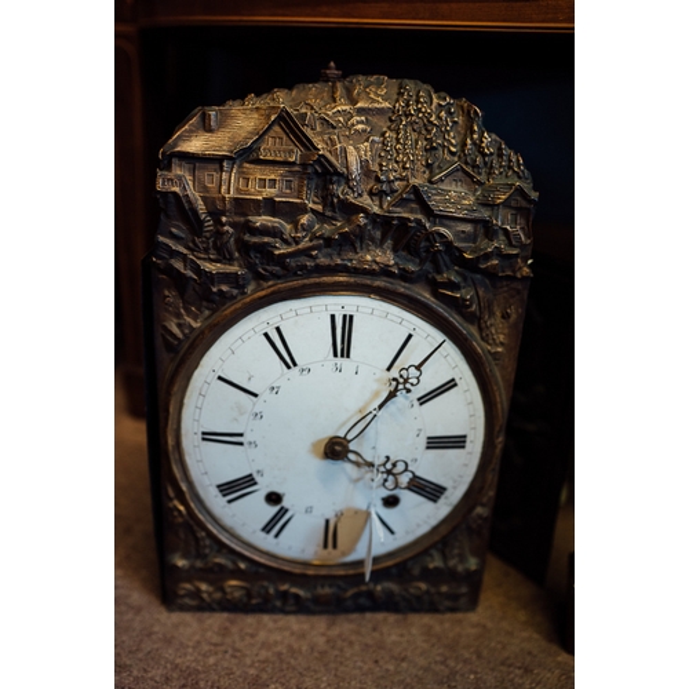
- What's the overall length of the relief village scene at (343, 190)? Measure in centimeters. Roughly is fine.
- approx. 27 cm
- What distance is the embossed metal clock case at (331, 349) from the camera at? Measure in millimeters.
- approx. 887 mm
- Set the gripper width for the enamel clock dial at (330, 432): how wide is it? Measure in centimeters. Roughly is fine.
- approx. 23 cm
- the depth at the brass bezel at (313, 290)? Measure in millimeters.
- approx. 873 mm
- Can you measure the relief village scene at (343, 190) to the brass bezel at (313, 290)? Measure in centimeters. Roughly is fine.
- approx. 7 cm
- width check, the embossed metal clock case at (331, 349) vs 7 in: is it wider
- yes
